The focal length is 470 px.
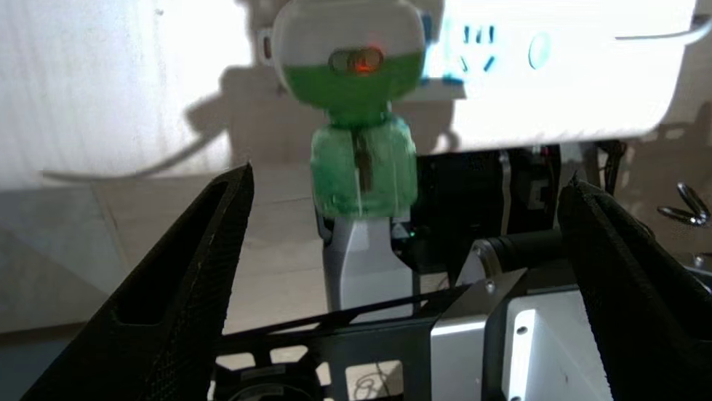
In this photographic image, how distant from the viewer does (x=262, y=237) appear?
1128mm

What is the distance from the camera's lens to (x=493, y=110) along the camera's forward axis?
0.279 metres

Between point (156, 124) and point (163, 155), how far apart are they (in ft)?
0.064

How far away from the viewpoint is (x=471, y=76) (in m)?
0.254

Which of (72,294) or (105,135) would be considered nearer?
(105,135)

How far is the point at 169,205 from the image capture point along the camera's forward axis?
3.440ft

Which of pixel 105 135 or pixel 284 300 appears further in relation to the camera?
pixel 284 300

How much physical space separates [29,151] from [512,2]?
0.280 meters

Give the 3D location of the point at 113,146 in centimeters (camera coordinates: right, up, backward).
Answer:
(-14.3, 3.2, -28.2)

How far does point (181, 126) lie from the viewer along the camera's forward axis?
27.9 cm

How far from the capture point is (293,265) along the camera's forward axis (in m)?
1.174

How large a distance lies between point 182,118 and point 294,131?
0.065 m

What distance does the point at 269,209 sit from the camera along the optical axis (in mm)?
1109

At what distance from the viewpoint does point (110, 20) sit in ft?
0.822

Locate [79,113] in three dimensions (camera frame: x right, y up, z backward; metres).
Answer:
(-0.157, 0.050, -0.271)

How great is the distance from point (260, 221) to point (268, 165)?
2.765 feet

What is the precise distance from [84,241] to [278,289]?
45.1 centimetres

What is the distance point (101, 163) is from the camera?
11.25 inches

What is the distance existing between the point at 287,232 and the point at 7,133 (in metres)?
0.868

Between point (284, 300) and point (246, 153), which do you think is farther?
point (284, 300)

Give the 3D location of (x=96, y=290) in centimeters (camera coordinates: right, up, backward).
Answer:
(-61.5, -21.2, -112.9)
